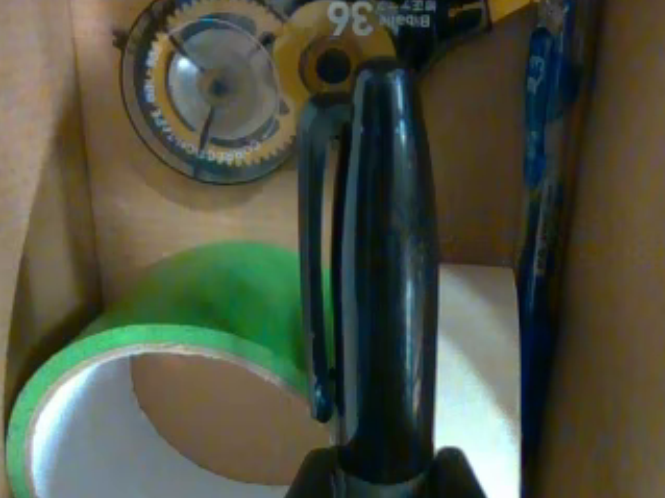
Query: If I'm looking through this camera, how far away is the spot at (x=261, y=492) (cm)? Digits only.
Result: 21.9
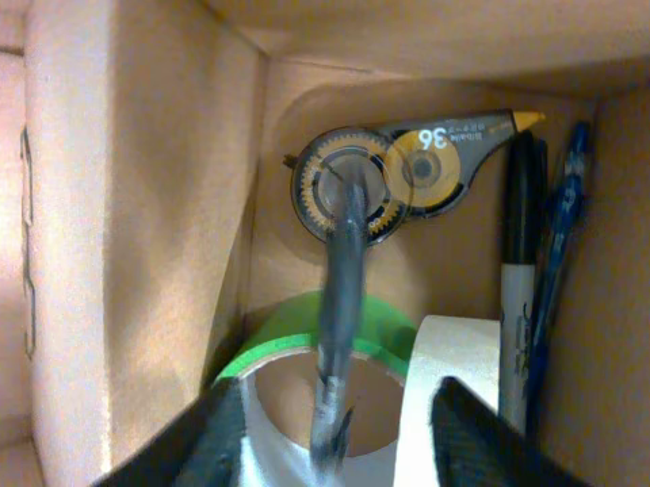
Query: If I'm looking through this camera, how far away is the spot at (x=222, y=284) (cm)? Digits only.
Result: 17.1
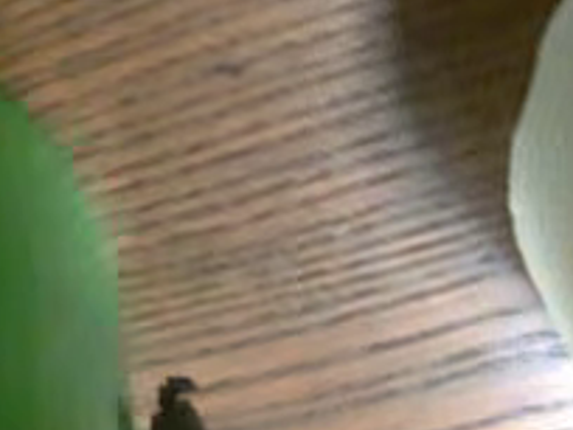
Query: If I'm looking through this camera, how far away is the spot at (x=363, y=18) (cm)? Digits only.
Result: 9.3
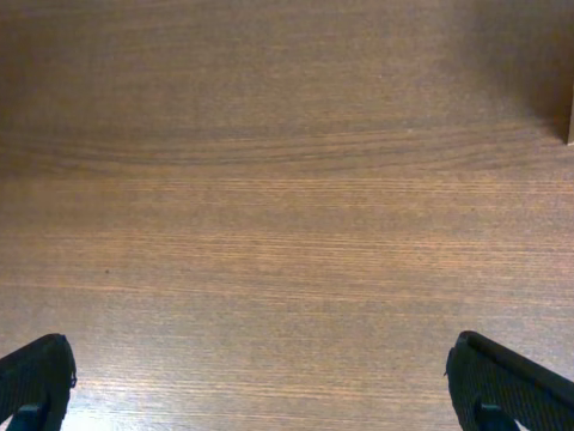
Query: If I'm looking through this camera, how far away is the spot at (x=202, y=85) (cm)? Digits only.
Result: 34.2
